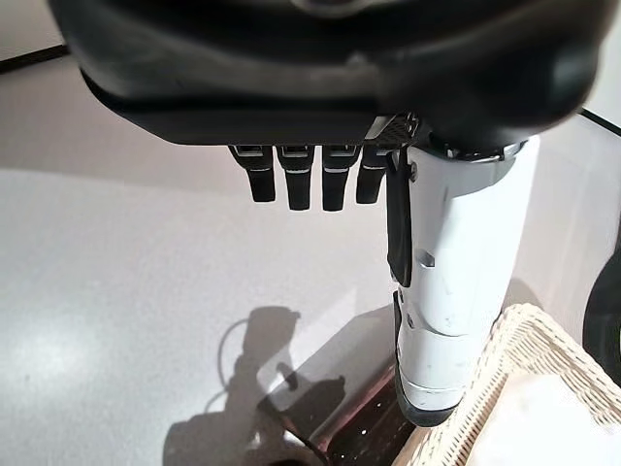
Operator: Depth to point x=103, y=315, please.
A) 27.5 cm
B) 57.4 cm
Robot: B) 57.4 cm
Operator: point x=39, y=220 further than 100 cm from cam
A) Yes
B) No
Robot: B) No
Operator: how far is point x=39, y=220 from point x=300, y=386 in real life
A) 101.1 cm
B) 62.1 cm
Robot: B) 62.1 cm
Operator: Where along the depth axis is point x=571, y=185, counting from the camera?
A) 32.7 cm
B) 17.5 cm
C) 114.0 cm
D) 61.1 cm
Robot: C) 114.0 cm
